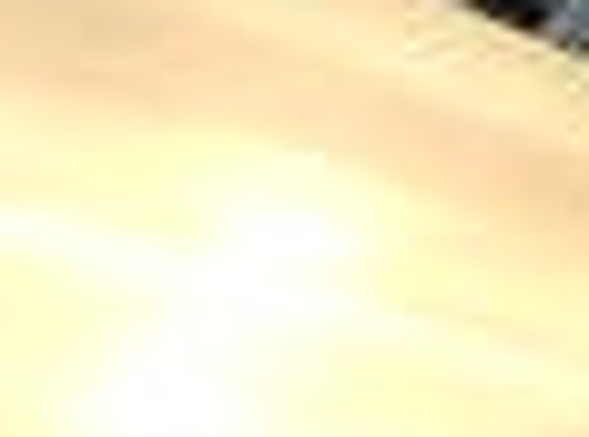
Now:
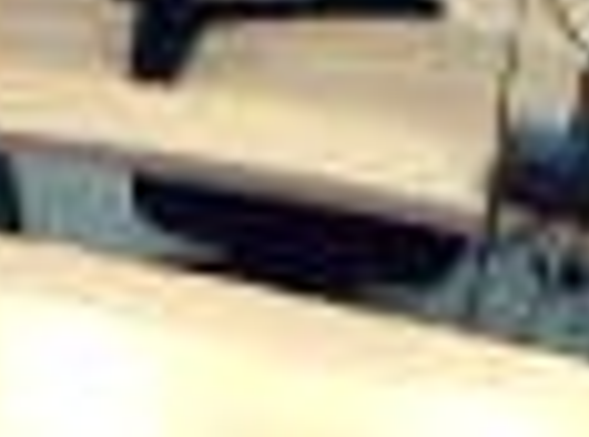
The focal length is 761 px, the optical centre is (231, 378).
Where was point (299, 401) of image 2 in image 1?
out of view
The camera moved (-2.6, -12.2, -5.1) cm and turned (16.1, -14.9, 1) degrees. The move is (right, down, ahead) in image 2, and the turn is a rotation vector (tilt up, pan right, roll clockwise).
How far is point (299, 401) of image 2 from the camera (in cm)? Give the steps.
Match in image 1: out of view, so can't triangulate
Estimated depth ≈ 49.6 cm
